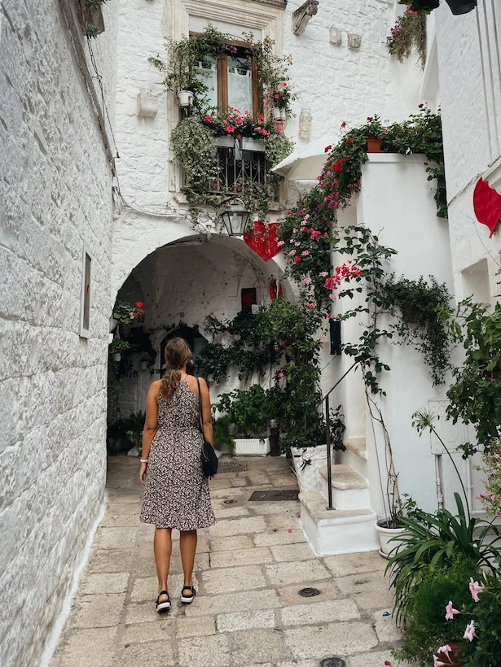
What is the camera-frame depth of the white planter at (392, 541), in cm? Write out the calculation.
Edges: (386, 526), (387, 559)
Actual size across the view ≈ 25.5 cm
Size in pixels = √((387 − 386)² + (559 − 526)²) = 33 px
Focal length ≈ 610 px
Distance = focal length × actual size / size in pixels = 610 × 25.5 / 33 = 471.4 cm
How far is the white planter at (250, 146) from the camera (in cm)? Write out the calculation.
Edges: (239, 143), (265, 146)
Actual size across the view ≈ 35.4 cm
Size in pixels = √((265 − 239)² + (146 − 143)²) = 26 px
Distance = focal length × actual size / size in pixels = 610 × 35.4 / 26 = 830.5 cm
